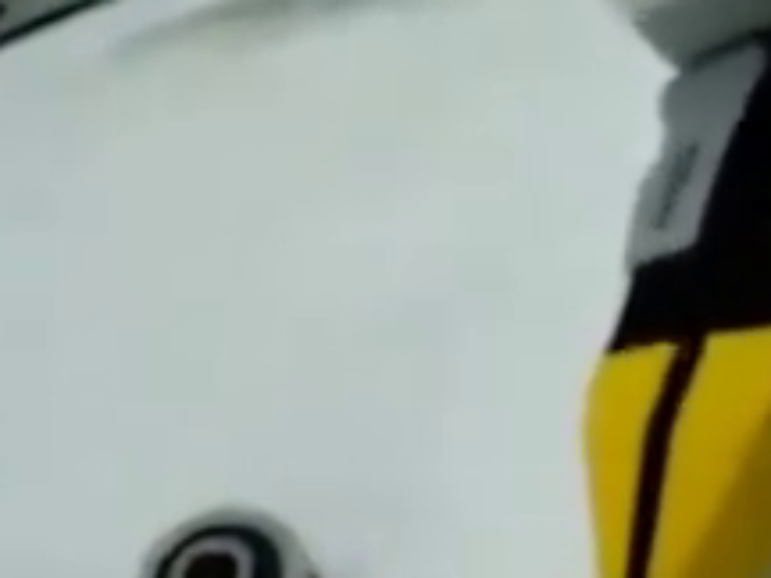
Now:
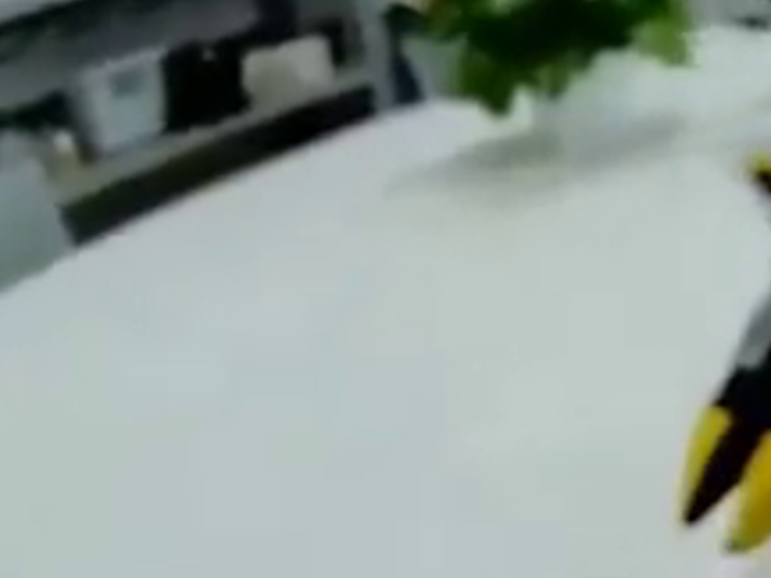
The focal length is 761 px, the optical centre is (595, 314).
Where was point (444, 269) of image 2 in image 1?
[131, 116]
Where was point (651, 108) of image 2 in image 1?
out of view
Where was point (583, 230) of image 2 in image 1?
[304, 61]
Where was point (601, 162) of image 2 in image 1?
[340, 3]
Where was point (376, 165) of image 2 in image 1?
[95, 35]
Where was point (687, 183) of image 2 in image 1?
[437, 14]
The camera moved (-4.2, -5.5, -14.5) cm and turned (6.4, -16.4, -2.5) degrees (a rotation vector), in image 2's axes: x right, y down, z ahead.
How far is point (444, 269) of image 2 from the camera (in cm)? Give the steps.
Same point in image 1: (131, 116)
Lens distortion: too large to triangulate
Depth ~ 68.7 cm
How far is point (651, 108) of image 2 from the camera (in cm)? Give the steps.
Same point in image 1: out of view, so can't triangulate
Depth ~ 116.2 cm
